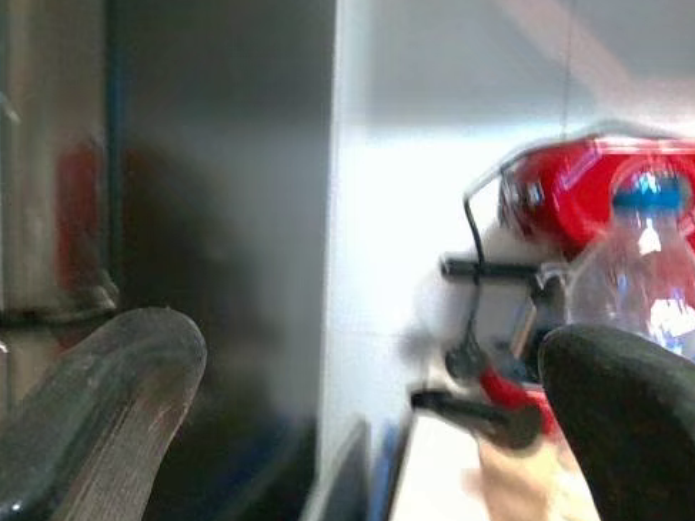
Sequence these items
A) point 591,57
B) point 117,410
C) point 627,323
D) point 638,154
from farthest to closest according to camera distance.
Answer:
point 591,57, point 638,154, point 627,323, point 117,410

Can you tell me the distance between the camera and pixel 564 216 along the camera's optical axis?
21.37 inches

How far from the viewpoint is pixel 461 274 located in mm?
676

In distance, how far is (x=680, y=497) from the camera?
6.7 centimetres

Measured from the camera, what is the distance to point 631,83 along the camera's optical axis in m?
0.721

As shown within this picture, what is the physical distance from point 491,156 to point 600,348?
0.691 metres

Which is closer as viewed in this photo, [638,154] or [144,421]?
[144,421]

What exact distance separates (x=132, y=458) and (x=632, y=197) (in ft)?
0.898

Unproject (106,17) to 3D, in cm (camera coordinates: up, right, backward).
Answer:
(10.5, -10.5, -25.3)

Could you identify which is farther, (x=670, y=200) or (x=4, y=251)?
(x=670, y=200)

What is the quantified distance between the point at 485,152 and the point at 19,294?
2.052 feet

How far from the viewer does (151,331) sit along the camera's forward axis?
82mm

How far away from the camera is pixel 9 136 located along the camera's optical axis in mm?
210

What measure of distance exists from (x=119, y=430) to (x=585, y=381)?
0.218 feet

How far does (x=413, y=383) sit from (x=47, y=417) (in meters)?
0.735

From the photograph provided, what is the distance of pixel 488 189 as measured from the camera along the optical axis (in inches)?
29.09

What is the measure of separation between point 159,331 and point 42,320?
0.587 ft

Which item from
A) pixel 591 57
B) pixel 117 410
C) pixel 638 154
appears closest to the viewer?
pixel 117 410

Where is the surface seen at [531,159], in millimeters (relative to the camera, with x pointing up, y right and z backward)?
(107, 195, -634)

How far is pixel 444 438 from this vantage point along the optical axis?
1.784ft

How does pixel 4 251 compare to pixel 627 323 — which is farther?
pixel 627 323

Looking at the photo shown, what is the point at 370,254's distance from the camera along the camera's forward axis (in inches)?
30.65

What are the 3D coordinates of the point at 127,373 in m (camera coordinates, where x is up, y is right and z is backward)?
(-0.014, -0.027, -0.070)
